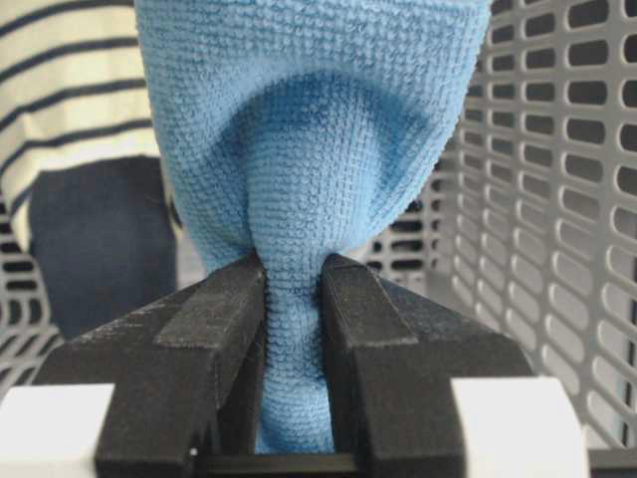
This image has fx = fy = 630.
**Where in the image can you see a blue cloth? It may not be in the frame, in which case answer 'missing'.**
(309,149)

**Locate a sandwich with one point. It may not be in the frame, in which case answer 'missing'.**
missing

